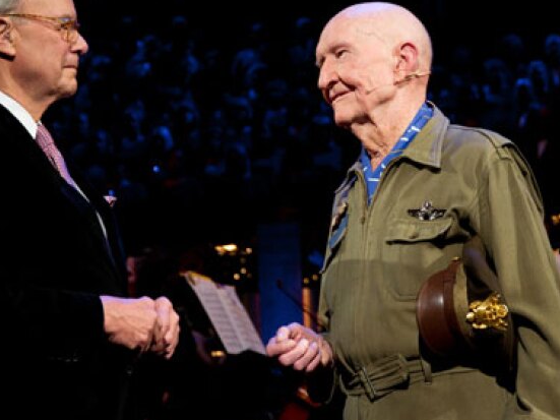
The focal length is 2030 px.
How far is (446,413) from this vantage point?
4.41m

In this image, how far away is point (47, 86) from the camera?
14.7 feet

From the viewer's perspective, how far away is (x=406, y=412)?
4.49 m

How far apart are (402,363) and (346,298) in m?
0.37

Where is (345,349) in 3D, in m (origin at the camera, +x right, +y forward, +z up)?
(0.15, 4.79, -0.33)

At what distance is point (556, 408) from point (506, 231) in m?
0.43

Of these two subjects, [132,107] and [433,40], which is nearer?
[132,107]

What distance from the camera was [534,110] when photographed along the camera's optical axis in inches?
661

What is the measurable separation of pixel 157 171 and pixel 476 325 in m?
12.1

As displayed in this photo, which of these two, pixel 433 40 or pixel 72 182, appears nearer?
pixel 72 182

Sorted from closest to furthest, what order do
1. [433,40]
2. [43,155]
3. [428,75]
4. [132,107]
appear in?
[43,155] → [428,75] → [132,107] → [433,40]

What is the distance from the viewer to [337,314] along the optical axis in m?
4.93

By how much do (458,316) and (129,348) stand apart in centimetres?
71

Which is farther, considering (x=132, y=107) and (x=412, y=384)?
(x=132, y=107)

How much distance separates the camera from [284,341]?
4.65m

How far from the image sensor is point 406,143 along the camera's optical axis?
5000mm

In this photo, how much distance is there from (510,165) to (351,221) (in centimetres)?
63

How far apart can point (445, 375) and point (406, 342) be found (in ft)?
0.41

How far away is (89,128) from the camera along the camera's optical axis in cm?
1665

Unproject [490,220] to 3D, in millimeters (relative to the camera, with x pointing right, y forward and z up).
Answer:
(460, 4439, -22)

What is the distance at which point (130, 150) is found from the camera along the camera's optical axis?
16.3m

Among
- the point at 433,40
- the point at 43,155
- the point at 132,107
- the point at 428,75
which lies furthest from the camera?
the point at 433,40

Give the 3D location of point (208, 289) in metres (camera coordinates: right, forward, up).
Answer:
(-0.36, 10.36, -0.40)
